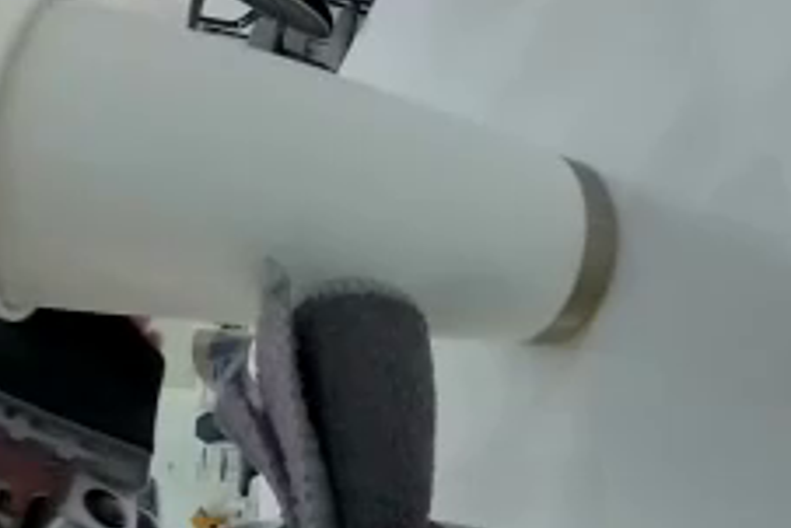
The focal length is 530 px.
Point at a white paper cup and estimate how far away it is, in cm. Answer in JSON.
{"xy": [120, 159], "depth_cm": 10.4}
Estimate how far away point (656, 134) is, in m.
0.140
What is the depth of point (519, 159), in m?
0.144
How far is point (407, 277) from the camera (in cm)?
13.3
